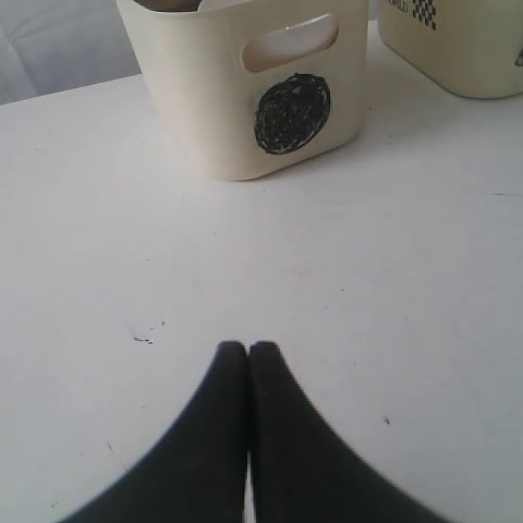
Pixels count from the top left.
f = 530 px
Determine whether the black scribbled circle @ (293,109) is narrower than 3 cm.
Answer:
no
